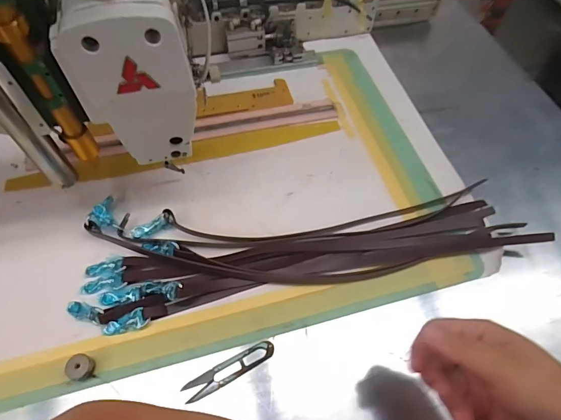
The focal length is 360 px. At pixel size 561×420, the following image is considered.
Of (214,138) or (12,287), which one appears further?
(214,138)

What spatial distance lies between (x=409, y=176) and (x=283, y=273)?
0.826 feet

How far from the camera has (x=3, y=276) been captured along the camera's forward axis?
447 mm

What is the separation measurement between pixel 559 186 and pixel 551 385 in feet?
1.26

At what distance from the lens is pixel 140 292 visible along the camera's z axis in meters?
0.42

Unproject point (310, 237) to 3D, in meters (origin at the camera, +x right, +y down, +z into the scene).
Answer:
(0.039, 0.037, 0.477)

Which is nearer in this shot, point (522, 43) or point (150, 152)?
point (150, 152)

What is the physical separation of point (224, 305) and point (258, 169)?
209mm

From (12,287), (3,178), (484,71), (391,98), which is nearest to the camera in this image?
(12,287)

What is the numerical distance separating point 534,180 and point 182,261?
518 mm

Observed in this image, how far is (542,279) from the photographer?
18.21 inches

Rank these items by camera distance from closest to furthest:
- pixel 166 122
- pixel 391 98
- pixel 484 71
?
pixel 166 122 < pixel 391 98 < pixel 484 71

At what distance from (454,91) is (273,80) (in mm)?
333

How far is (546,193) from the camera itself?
0.52 metres

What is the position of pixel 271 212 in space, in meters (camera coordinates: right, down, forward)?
(-0.012, 0.003, 0.497)

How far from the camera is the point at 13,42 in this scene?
0.30 meters

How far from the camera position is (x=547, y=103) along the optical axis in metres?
0.64

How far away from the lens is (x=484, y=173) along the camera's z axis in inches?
21.48

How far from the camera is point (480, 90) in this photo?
655mm

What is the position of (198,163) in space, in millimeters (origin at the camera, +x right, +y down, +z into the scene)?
(-120, -67, 535)

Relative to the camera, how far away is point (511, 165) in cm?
56.0

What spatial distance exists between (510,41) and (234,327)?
1.48 metres

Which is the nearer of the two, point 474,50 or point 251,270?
point 251,270
